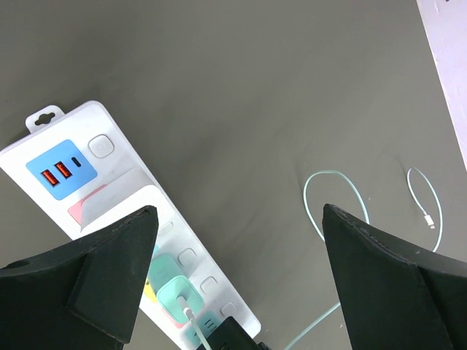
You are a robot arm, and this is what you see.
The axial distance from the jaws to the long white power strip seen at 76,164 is 0.06 metres.
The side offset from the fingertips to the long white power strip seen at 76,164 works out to 0.12 metres to the left.
